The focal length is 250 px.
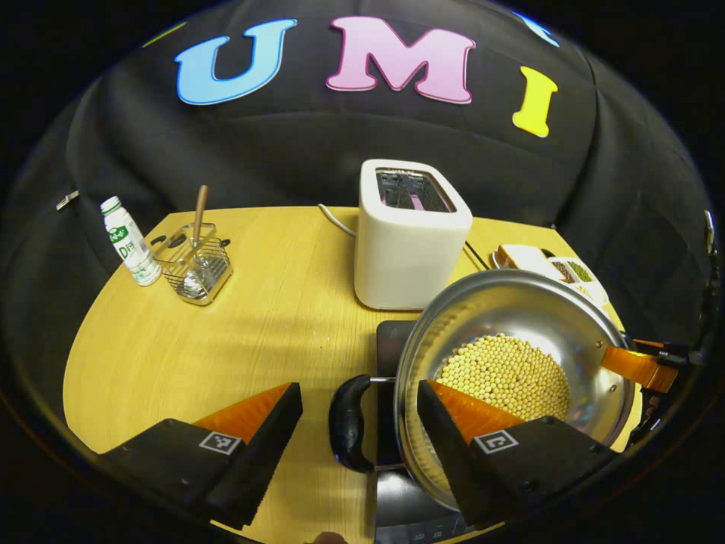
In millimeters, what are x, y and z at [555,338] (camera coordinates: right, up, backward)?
(230, -89, -212)

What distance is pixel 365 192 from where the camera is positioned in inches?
10.03

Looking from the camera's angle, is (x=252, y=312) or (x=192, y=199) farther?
(x=192, y=199)

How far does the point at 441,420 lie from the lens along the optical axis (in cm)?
9.3

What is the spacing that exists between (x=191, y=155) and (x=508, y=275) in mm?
753

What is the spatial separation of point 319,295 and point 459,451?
12.21 inches

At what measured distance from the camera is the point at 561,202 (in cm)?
63.5

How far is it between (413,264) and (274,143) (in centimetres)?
51.6

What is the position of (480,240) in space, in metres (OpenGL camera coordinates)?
(0.244, 0.075, -0.463)

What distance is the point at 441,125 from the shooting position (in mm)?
482

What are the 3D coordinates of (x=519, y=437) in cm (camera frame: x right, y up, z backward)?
(6.1, -7.2, -5.7)

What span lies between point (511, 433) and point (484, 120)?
2.305 feet

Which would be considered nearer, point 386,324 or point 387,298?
point 386,324

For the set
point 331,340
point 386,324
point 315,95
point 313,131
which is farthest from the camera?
point 313,131

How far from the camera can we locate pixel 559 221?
69.7cm

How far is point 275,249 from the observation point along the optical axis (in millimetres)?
434

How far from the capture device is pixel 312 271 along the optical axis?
0.40 meters

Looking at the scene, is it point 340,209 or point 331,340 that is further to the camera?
point 340,209

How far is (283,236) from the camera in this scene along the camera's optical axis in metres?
0.47

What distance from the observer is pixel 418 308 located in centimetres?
32.1

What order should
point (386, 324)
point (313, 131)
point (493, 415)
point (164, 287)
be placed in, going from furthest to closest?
point (313, 131), point (164, 287), point (386, 324), point (493, 415)

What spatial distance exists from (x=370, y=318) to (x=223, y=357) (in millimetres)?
208

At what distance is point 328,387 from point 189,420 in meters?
0.19
